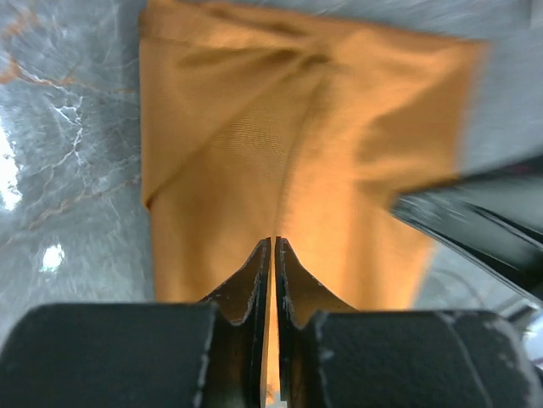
**Question:** Please report the distance between the lens and the spot at pixel (x=69, y=60). Reply in plain English.
**Answer:** Close to 11.4 cm.

**Question:** Please report the distance between the lens and the spot at pixel (x=289, y=153). Reply in plain English.
**Answer:** Close to 17.2 cm.

**Question:** Please report the distance between the lens and the spot at pixel (x=215, y=160). Reply in plain English.
**Answer:** Close to 15.4 cm.

**Question:** Please report the distance between the lens and the spot at pixel (x=104, y=259). Reply in plain English.
**Answer:** Close to 14.8 cm.

